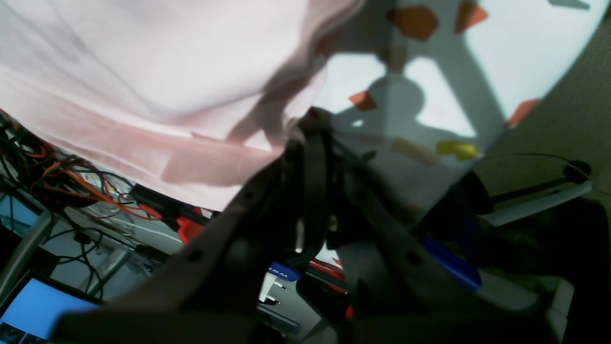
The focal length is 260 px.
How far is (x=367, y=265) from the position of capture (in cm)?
7.4

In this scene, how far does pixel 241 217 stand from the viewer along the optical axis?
0.247ft

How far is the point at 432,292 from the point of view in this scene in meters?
0.055

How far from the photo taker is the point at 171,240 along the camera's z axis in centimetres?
33.4

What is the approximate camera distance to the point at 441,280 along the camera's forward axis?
0.058 m

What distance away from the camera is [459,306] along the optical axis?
5.2 cm

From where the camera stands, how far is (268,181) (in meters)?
0.092
